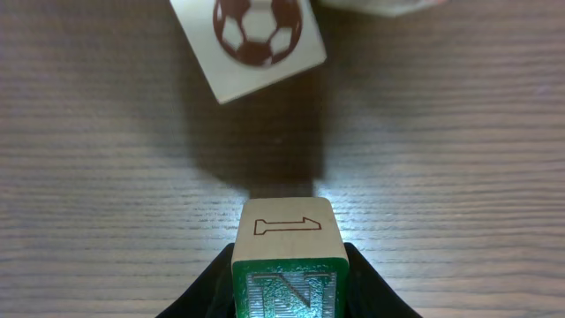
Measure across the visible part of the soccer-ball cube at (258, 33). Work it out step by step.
Real size ≈ 2.0 cm
Opposite edges: (215, 33), (300, 33)
Apparent size = 300 - 215 = 85 px
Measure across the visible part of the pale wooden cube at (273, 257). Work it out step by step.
Real size ≈ 2.9 cm
Opposite edges: (232, 257), (347, 257)
Apparent size = 347 - 232 = 115 px
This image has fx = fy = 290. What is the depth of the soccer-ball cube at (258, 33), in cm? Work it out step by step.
Distance = focal length · real size / apparent size = 290 · 2.0 / 85 = 6.8 cm
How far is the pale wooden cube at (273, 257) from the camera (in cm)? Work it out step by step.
Distance = focal length · real size / apparent size = 290 · 2.9 / 115 = 7.3 cm
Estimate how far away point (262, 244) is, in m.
0.08
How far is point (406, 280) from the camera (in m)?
0.14
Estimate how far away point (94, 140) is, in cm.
10.8
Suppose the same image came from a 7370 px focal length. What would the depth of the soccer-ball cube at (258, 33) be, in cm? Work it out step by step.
Distance = focal length · real size / apparent size = 7370 · 2.0 / 85 = 173.4 cm
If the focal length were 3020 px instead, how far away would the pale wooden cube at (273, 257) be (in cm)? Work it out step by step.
Distance = focal length · real size / apparent size = 3020 · 2.9 / 115 = 76.2 cm
